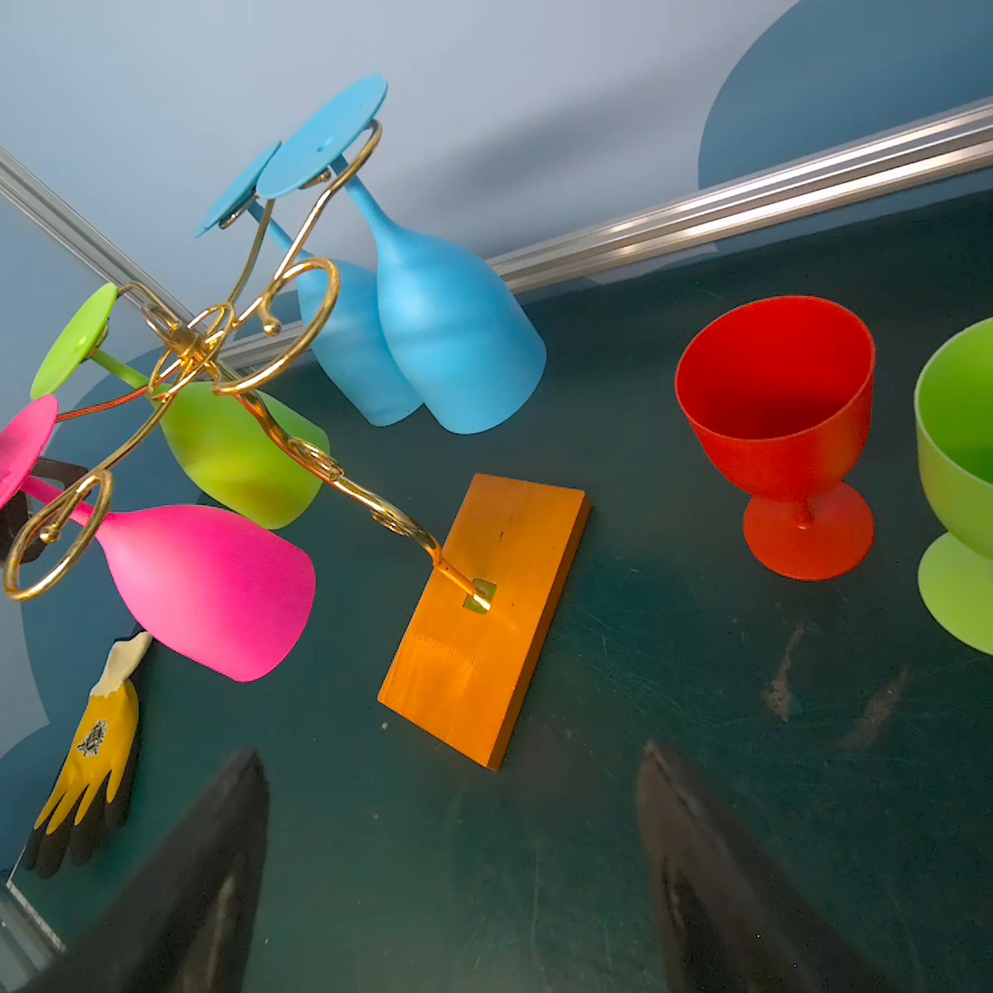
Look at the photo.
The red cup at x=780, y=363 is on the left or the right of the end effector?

right

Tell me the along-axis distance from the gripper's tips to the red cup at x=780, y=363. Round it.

24 cm

